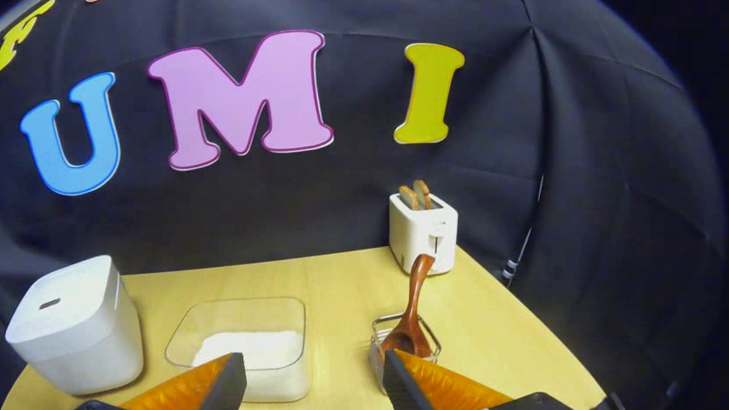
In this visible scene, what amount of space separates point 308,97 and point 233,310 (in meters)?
0.48

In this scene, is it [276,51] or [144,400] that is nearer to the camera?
[144,400]

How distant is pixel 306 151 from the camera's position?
1.978ft

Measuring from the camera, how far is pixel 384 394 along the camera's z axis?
1.034 ft

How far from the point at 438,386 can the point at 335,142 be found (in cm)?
58.3

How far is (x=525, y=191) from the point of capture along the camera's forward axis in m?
0.74

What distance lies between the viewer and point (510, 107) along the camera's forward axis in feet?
2.20

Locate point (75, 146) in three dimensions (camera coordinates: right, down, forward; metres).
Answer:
(-0.632, -0.193, 0.371)

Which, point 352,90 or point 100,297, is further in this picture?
point 352,90

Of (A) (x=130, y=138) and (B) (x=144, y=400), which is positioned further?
(A) (x=130, y=138)

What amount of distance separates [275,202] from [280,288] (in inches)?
9.14

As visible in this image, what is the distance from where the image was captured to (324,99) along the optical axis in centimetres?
55.3

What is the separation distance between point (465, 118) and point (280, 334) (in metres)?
0.72

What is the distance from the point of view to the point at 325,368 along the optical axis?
37.1cm

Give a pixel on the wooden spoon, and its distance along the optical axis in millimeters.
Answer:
[412,310], 355 millimeters

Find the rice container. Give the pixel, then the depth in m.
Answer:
(254,344), 0.390 m

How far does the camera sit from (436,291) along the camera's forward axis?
575mm

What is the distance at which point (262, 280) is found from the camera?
640 mm

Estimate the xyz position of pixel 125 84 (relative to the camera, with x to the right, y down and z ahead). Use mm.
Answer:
(-461, -316, 373)

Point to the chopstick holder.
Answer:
[381, 358]
